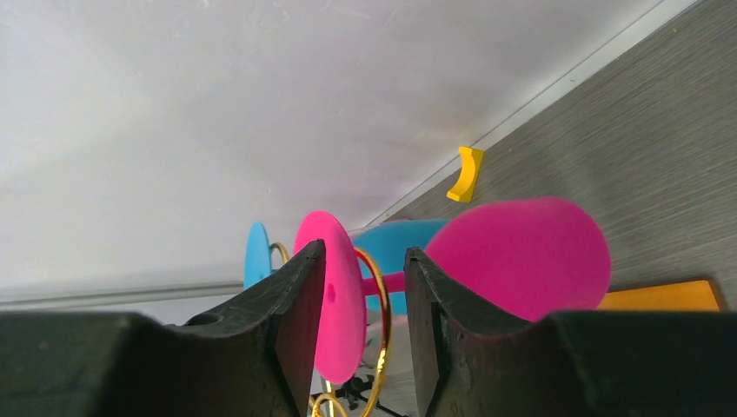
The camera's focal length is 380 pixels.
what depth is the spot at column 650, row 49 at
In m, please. about 0.361 meters
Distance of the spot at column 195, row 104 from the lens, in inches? about 14.2 inches
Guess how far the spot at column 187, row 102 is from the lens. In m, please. about 0.358 meters
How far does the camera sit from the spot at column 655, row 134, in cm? about 35.5 centimeters
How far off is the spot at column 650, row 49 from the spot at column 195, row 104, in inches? about 17.6 inches
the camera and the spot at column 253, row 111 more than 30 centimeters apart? yes
